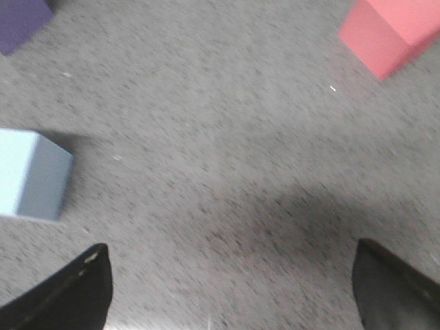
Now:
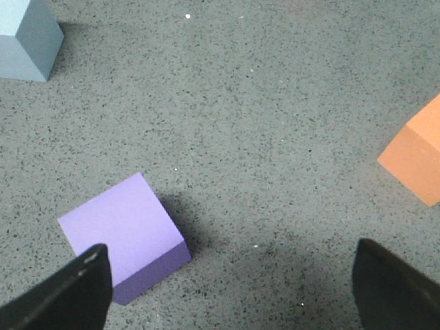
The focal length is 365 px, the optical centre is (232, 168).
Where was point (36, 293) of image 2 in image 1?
on the gripper
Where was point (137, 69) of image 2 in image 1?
[161, 205]
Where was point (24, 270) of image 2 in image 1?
out of view
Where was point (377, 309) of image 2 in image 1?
on the gripper
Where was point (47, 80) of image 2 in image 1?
[57, 221]
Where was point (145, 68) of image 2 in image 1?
[170, 203]
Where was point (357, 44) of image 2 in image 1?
[425, 171]
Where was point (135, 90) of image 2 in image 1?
[160, 236]
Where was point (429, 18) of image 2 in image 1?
out of view
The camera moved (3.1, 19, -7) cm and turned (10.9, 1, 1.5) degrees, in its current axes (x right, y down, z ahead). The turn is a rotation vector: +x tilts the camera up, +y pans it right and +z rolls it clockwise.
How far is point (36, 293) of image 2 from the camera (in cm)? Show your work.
In image 1: it moves with the camera, so can't triangulate
Depth ≈ 8.4 cm
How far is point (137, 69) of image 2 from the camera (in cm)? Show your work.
In image 1: (161, 205)
Lens distortion: small
Without the rotation = (161, 205) rotated by (-10.9, -1, -1.5) degrees = (153, 280)
Parallax in y = 280 - 69 = 211 px
Pixels from centre = 280 - 168 = 112 px
Depth = (focal length · move down - pixels from centre · move ahead) / parallax = (365 · 19 - 112 · (-7)) / 211 = (6935 - (-784)) / 211 = 7719 / 211 = 36.6 cm
